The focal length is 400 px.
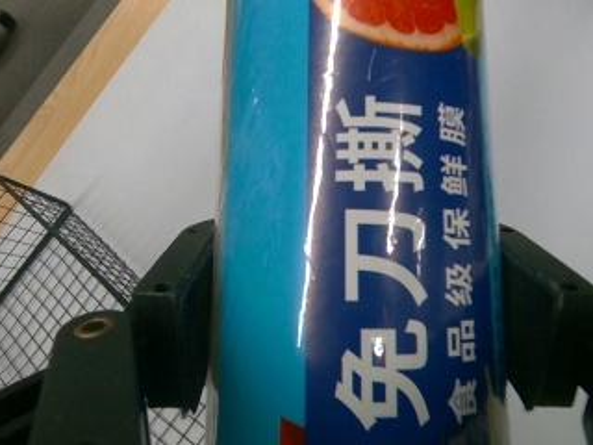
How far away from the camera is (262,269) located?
67mm

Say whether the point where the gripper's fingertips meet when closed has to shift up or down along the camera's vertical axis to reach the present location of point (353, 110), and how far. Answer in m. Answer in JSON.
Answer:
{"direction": "up", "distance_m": 0.025}

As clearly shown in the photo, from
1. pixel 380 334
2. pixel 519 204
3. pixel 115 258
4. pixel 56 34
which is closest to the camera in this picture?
pixel 380 334

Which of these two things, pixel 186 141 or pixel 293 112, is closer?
pixel 293 112

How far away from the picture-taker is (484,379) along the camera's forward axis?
0.066 metres

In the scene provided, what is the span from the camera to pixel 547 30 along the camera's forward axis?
0.294 meters

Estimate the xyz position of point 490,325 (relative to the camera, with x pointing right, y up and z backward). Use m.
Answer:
(0.034, -0.018, -0.069)

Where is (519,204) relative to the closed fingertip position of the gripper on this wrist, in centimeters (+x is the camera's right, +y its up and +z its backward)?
(13.6, 1.8, -15.1)

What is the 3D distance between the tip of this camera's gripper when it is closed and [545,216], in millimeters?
208

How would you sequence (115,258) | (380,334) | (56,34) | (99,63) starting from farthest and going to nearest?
(56,34)
(99,63)
(115,258)
(380,334)

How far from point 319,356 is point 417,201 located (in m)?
0.029

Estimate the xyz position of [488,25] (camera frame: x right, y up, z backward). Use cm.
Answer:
(15.1, 15.5, -31.0)

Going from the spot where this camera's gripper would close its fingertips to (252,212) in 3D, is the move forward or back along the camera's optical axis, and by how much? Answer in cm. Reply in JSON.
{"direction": "back", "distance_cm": 4.3}

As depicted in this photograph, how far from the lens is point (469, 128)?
71mm

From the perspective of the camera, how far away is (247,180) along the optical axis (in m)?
0.072

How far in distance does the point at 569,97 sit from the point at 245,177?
295 mm

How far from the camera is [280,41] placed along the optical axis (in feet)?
0.234

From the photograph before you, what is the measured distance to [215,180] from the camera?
1.119 ft

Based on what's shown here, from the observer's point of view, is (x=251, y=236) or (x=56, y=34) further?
(x=56, y=34)

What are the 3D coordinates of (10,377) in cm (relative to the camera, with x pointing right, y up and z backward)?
(-24.3, -13.2, -34.2)

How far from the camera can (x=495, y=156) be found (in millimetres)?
278

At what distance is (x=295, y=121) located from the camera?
0.068 m

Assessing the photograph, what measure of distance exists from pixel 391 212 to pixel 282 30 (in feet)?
0.124

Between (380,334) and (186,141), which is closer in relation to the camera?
(380,334)

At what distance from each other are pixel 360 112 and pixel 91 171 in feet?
1.257

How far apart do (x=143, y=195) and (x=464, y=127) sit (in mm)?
333
